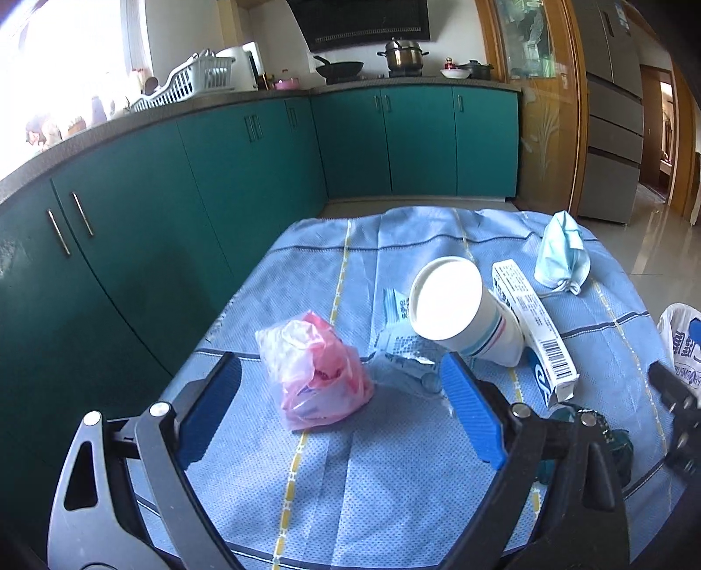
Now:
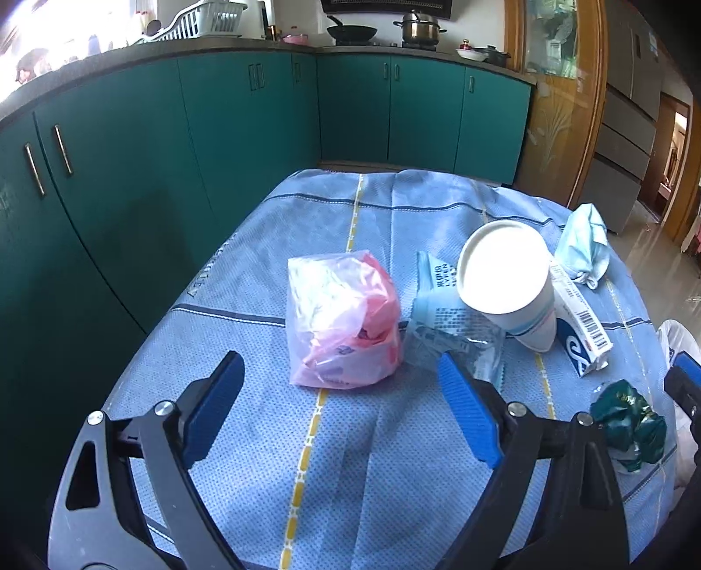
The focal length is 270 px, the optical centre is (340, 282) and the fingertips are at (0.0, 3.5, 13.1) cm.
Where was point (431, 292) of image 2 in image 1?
[396, 323]
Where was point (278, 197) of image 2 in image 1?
[278, 250]
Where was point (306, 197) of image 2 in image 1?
[302, 248]
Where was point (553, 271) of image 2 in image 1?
[514, 290]
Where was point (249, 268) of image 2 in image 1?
[255, 315]
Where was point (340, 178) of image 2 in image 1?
[330, 226]
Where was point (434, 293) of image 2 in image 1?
[398, 324]
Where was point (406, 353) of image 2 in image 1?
[379, 378]
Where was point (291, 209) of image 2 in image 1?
[289, 261]
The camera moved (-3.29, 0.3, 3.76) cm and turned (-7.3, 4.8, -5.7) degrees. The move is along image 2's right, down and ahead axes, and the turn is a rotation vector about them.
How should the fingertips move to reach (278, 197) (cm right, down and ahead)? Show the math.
Match in image 1: (278, 250)
Lens distortion: too large to triangulate
Depth ≈ 29.9 cm
Right of the camera ≈ -7.2 cm
Down from the camera ≈ -9.9 cm
From the fingertips = (right, down, depth) - fingertips = (-7.2, -9.9, 29.9) - (0.0, 3.5, 13.1) = (-7.2, -13.4, 16.8) cm
If I closed now, would that point be between the fingertips? no
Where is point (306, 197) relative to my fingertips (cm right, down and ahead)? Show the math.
Match in image 1: (302, 248)
Lens distortion: small
With the camera's turn undone = (302, 248) rotated by (7.3, -4.8, 5.7) degrees = (283, 207)
Parallax in x = 283 - 306 = -23 px
Pixels from centre = 283 - 340 = -57 px
Depth = (focal length × move right - pixels from centre × move ahead) / parallax = (270 × (-3.29) - (-57) × 3.76) / (-23) = (-888.3 - (-214.32)) / (-23) = -673.98 / (-23) = 29.3 cm
Right of the camera ≈ -3.8 cm
Down from the camera ≈ -9.6 cm
From the fingertips = (right, down, depth) - fingertips = (-3.8, -9.6, 29.3) - (0.0, 3.5, 13.1) = (-3.8, -13.1, 16.2) cm
If I closed now, would that point be between the fingertips? no
